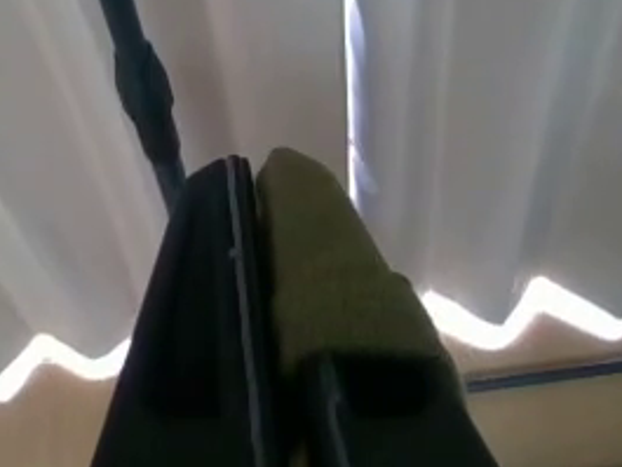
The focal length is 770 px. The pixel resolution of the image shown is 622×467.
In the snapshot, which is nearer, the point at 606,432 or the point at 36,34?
the point at 36,34

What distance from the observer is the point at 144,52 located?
0.509m

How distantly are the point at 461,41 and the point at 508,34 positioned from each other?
1.74 inches

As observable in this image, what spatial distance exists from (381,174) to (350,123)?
0.094 meters

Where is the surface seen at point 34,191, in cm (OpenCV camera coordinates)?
(-34.2, -5.2, 91.4)

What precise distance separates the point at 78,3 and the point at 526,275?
0.781 metres

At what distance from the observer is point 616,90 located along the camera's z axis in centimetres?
89.1

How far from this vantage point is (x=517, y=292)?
3.952 ft

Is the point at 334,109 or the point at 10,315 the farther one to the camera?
the point at 10,315

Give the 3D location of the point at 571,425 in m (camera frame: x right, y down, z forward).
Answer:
(0.385, 0.288, 1.215)

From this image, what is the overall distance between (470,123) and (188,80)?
1.049 ft

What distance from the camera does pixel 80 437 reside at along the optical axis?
125.3 cm

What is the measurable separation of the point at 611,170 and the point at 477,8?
35.1 cm

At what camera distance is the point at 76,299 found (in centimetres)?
111.4

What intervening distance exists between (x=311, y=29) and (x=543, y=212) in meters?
0.455

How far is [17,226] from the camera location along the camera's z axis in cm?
93.8

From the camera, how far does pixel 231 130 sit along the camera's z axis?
896mm

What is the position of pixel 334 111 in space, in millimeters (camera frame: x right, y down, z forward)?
(24, -131, 827)

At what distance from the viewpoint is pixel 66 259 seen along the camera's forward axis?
1041mm

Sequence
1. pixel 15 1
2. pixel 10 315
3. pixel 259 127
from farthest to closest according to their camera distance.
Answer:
pixel 10 315
pixel 259 127
pixel 15 1

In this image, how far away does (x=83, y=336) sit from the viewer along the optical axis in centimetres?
120.2

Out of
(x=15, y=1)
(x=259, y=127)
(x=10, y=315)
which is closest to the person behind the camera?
(x=15, y=1)

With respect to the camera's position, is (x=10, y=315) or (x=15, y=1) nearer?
(x=15, y=1)
